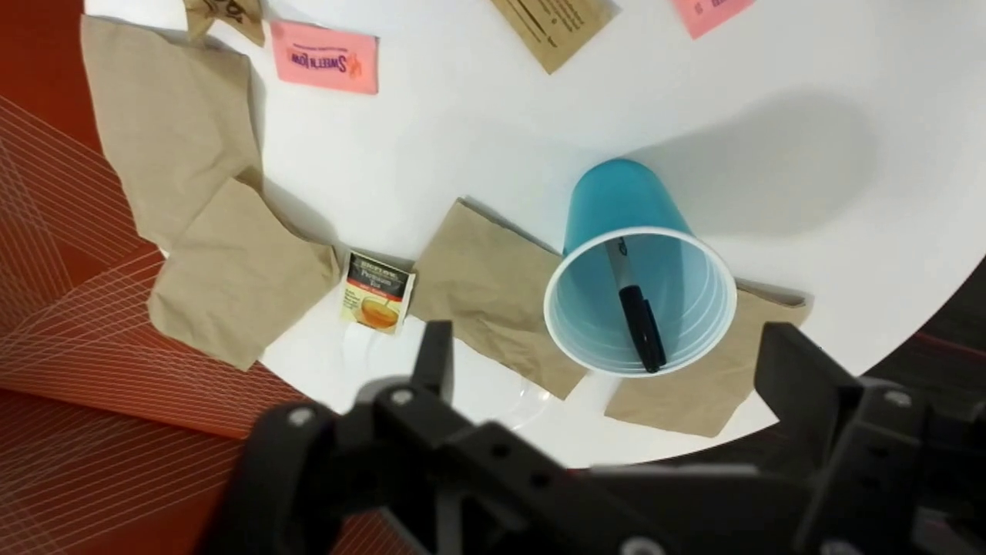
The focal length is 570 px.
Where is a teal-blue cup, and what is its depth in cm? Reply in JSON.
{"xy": [621, 206], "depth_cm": 29.8}
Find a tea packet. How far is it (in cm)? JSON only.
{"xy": [378, 282], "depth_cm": 42.5}
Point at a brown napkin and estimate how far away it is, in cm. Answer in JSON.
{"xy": [169, 89], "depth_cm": 35.5}
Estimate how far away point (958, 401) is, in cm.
150.9
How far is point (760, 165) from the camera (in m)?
0.360
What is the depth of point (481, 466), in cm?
8.7
